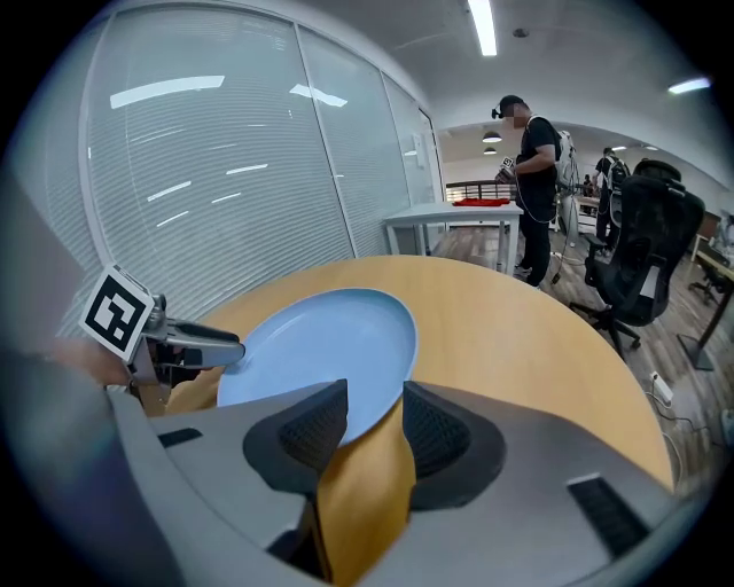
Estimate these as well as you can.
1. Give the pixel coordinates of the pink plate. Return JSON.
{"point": null}
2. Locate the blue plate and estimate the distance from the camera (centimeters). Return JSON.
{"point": [321, 343], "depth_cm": 23.8}
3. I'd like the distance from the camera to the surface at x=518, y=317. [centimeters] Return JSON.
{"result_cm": 19.5}
